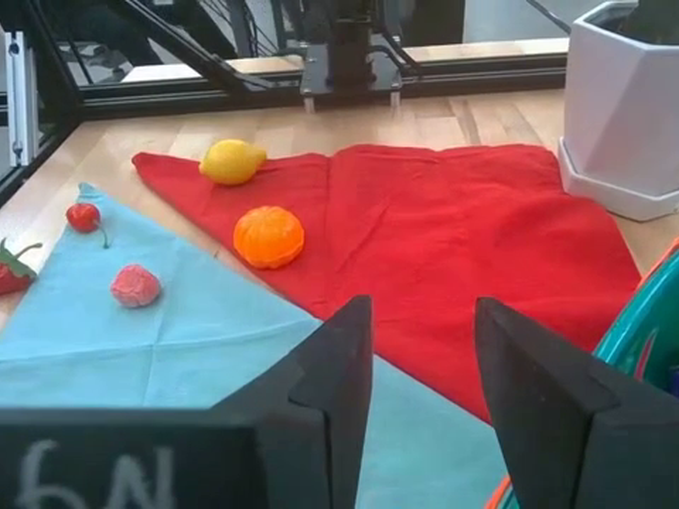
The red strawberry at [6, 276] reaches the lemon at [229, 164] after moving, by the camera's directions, 14.0 cm right, 9.9 cm up and 8.7 cm forward.
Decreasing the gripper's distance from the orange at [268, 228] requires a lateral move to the left.
